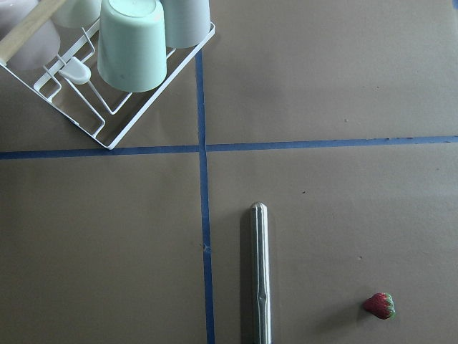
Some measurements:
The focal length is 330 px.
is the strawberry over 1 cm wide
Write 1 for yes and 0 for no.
1
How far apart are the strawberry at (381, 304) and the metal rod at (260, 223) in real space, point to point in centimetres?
18.0 cm.
